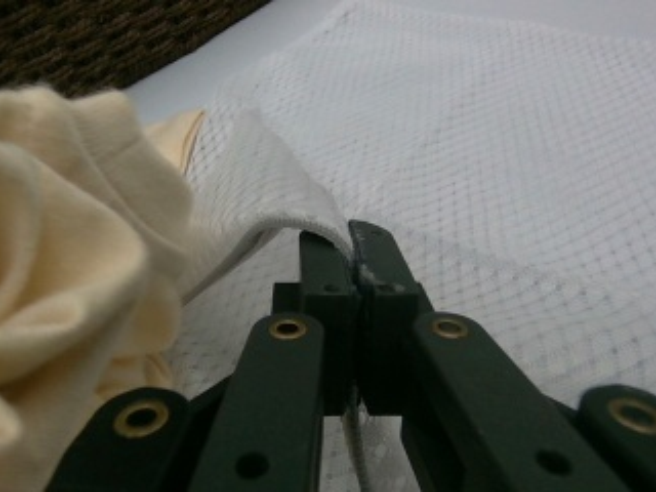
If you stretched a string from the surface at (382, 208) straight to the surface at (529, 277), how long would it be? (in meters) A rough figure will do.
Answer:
0.06
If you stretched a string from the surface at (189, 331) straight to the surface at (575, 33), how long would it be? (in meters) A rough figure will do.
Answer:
0.28
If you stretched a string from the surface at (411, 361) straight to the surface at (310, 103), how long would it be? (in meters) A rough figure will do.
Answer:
0.21
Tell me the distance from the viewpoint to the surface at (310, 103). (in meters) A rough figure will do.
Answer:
0.26
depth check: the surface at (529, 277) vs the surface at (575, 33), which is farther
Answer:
surface at (575, 33)
